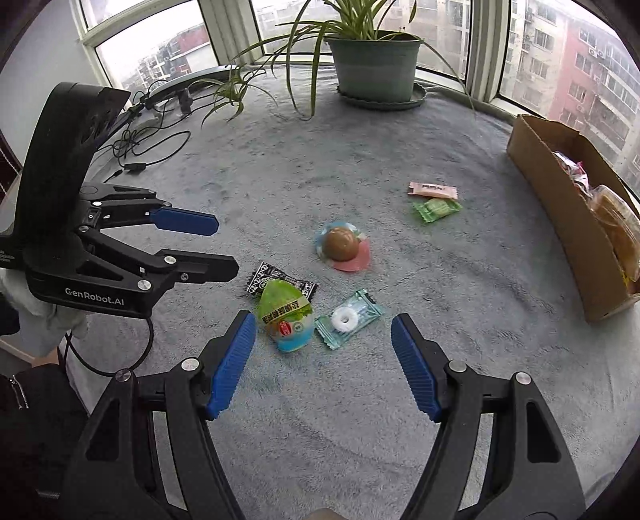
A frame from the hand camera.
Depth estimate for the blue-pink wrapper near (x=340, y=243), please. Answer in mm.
187 mm

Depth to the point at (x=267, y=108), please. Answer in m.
0.373 m

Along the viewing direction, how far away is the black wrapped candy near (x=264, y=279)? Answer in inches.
7.2 in

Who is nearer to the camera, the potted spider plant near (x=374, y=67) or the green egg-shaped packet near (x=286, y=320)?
the green egg-shaped packet

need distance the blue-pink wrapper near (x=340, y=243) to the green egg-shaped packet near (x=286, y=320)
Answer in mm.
71 mm

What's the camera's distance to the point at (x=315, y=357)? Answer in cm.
15.7 cm

